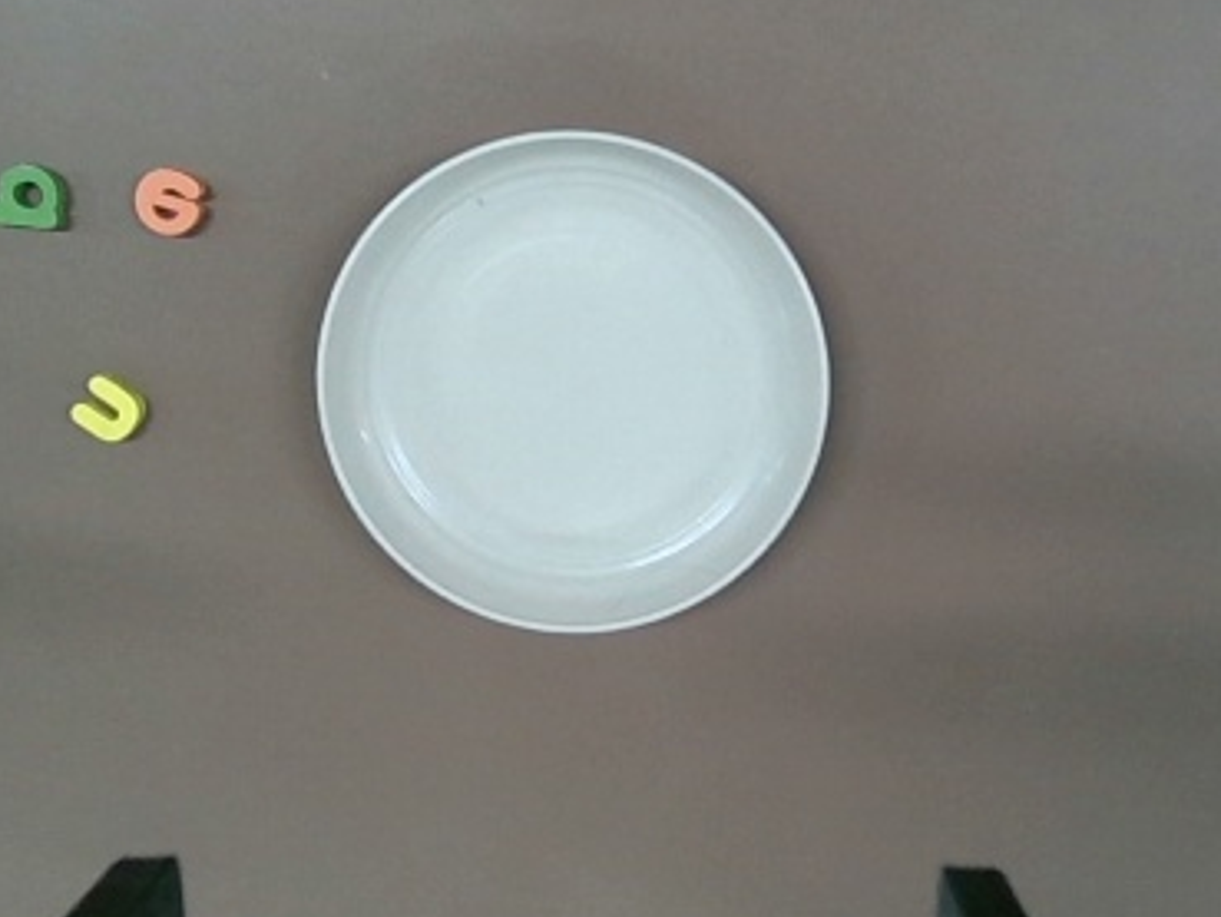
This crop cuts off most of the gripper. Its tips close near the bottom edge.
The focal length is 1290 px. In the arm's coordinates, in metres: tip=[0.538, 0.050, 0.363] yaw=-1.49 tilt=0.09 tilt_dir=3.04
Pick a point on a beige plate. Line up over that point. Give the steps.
Beige plate: pixel (574, 382)
Spot straight below the gripper: (635, 395)
Error right in the image ≈ -0.025 m
Error up in the image ≈ 0.005 m
Image right, in the arm's axes = (cos(yaw), sin(yaw)) = (cos(-1.49), sin(-1.49)) = (0.081, -0.997)
Image up, in the arm's axes = (-sin(yaw), cos(yaw)) = (0.997, 0.081)
Move = error right * image right + error up * image up = -0.025 * (0.081, -0.997) + 0.005 * (0.997, 0.081) = (0.003, 0.025) m
New position = tip + move = (0.538, 0.050) + (0.003, 0.025) = (0.541, 0.075) m
Length of the move = sqrt(0.003^2 + 0.025^2) = 0.025 m
Lined up already (within 0.02 m)? 0.025 >= 0.02, so no
